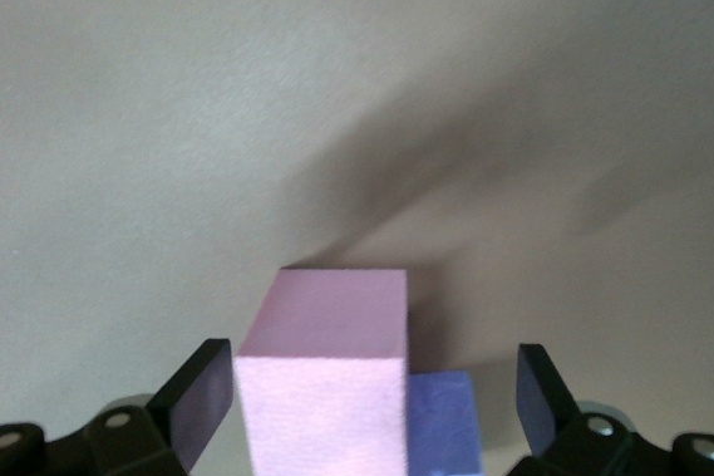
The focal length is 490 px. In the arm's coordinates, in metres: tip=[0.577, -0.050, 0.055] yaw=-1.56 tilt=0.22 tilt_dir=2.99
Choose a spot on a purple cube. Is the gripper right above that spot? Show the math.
Purple cube: pixel (329, 381)
Spot straight below the gripper: (377, 351)
Gap right in the image: about -0.017 m
Gap up in the image: about -0.008 m
Image right, in the arm's axes = (cos(yaw), sin(yaw)) = (cos(-1.56), sin(-1.56)) = (0.011, -1.000)
Image up, in the arm's axes = (-sin(yaw), cos(yaw)) = (1.000, 0.011)
Move = gap right * image right + gap up * image up = -0.017 * (0.011, -1.000) + (-0.008) * (1.000, 0.011) = (-0.008, 0.017) m
Goal = tip + move = (0.577, -0.050) + (-0.008, 0.017) = (0.569, -0.033) m
Distance to move = sqrt((-0.008)^2 + 0.017^2) = 0.019 m
Lined up (within 0.02 m)? 0.019 < 0.02, so yes
